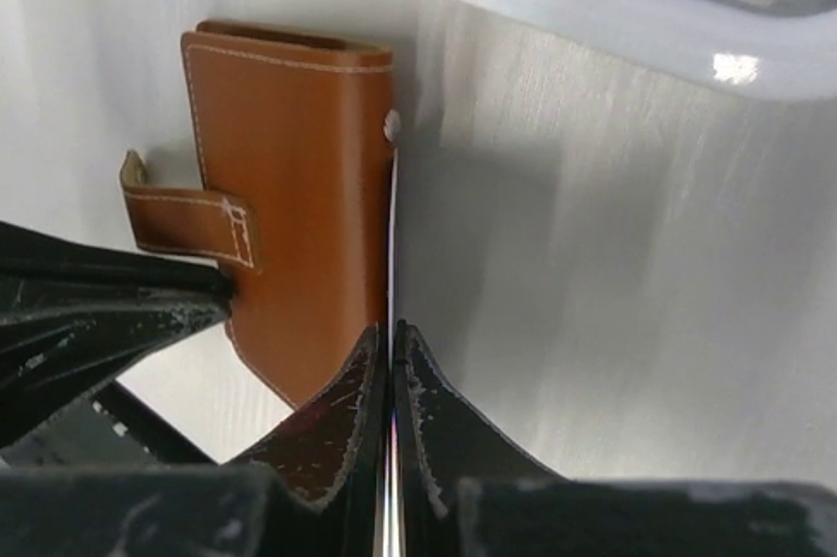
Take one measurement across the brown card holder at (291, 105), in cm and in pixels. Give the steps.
Real size ≈ 9.9 cm
Edge pixels: (248, 367), (261, 26)
Apparent size = √((261 - 248)² + (367 - 26)²) = 341 px
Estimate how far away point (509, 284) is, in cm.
15.5
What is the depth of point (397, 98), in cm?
15.8
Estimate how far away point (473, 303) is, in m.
0.16
